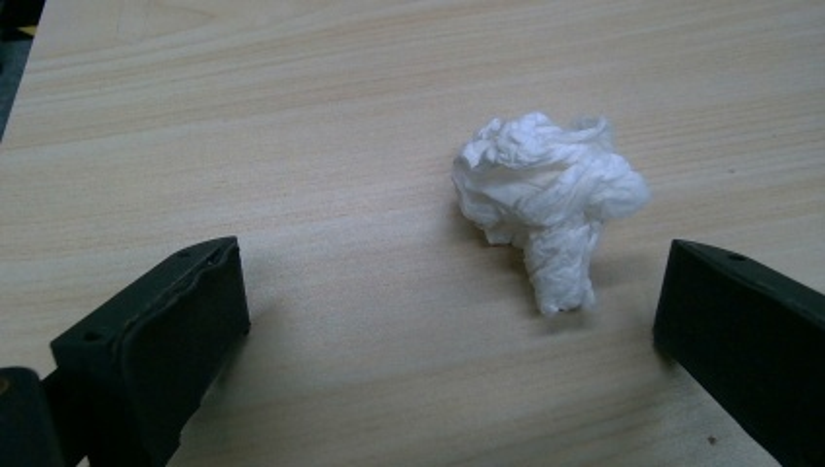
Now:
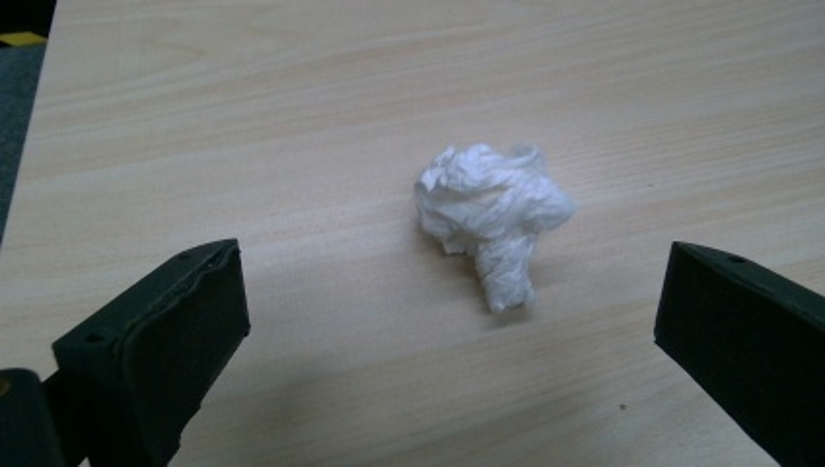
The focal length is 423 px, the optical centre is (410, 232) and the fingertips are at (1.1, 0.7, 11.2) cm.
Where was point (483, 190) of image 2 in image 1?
[540, 167]
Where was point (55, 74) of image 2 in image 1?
[49, 37]
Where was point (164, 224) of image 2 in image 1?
[161, 203]
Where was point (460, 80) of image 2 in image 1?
[502, 49]
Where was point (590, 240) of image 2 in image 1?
[662, 233]
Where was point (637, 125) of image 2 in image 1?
[711, 102]
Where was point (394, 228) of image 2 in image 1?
[426, 214]
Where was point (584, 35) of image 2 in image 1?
[644, 2]
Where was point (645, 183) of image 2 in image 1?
[725, 169]
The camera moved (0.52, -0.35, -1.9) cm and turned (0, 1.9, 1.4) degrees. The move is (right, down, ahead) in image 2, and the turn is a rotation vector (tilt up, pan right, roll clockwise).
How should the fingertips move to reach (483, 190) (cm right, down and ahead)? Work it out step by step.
Same point in image 1: (540, 167)
Lens distortion: small
With the camera's turn undone = (540, 167) rotated by (0, -1.9, -1.4) degrees = (523, 165)
Shift in x = 523 − 483 = 40 px
Pixels from centre = 523 − 410 = 113 px
Depth = (focal length × move right − pixels from centre × move ahead) ÷ shift = (423 × 0.52 − 113 × (-1.9)) ÷ 40 = (219.96 − (-214.7)) ÷ 40 = 434.66 ÷ 40 = 10.9 cm
Right of the camera = (x − centre x) × depth ÷ focal length = (483 − 410) × 10.9 ÷ 423 = 1.9 cm
Down from the camera = (y − centre y) × depth ÷ focal length = (190 − 232) × 10.9 ÷ 423 = -1.1 cm
From the fingertips = (right, down, depth) − fingertips = (1.9, -1.1, 10.9) − (1.1, 0.7, 11.2) = (0.8, -1.8, -0.3) cm
Between the fingers? maybe
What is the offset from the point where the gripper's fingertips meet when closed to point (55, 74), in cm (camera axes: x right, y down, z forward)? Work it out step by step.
Same point in image 1: (49, 37)
Lens distortion: small
With the camera's turn undone = (49, 37) rotated by (0, -1.9, -1.4) degrees = (19, 40)
Shift in x = 19 − 55 = -36 px
Pixels from centre = 19 − 410 = -391 px
Depth = (focal length × move right − pixels from centre × move ahead) ÷ shift = (423 × 0.52 − (-391) × (-1.9)) ÷ (-36) = (219.96 − 742.9) ÷ (-36) = -522.94 ÷ (-36) = 14.5 cm
Right of the camera ≈ -12.3 cm
Down from the camera ≈ -5.5 cm
From the fingertips = (right, down, depth) − fingertips = (-12.3, -5.5, 14.5) − (1.1, 0.7, 11.2) = (-13.4, -6.2, 3.3) cm
Between the fingers? no
